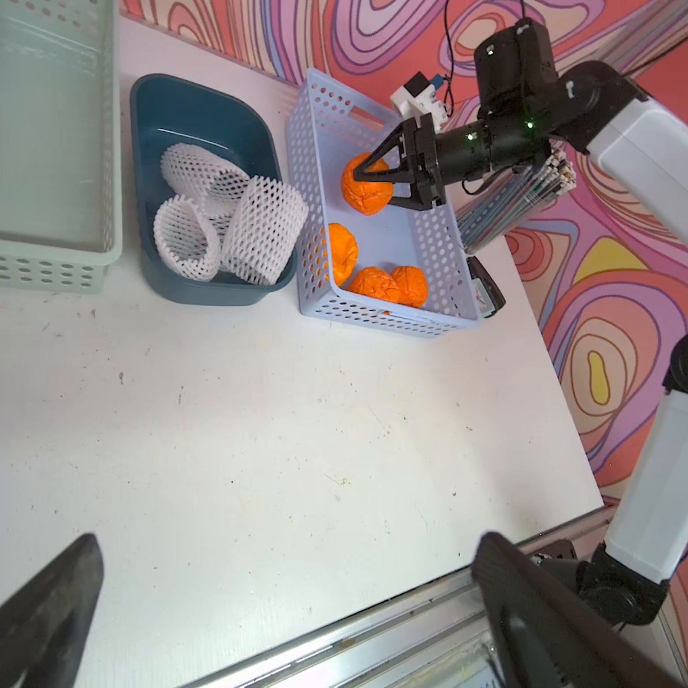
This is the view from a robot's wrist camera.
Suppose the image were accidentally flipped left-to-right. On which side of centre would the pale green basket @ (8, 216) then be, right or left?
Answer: right
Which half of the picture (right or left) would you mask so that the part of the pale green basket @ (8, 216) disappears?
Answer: left
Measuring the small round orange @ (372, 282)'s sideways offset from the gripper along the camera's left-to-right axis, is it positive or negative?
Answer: positive
